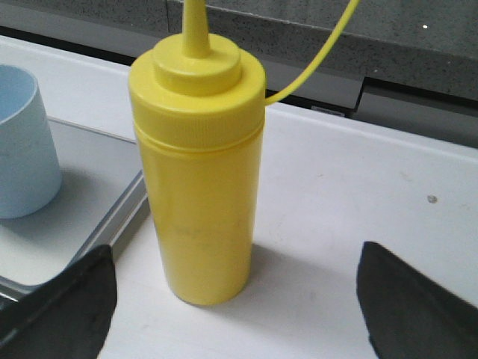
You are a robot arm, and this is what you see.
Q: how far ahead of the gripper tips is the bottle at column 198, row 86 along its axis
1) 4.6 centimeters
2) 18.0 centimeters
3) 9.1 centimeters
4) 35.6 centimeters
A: 1) 4.6 centimeters
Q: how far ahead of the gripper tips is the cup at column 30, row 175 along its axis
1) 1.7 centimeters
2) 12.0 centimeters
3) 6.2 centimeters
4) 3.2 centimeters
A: 2) 12.0 centimeters
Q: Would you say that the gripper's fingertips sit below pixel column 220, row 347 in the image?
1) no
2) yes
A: 1) no
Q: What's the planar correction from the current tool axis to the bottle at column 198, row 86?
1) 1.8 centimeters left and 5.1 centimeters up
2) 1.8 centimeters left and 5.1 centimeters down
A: 1) 1.8 centimeters left and 5.1 centimeters up
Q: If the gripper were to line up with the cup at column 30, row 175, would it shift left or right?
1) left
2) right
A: 1) left
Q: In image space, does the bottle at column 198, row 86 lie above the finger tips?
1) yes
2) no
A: 1) yes
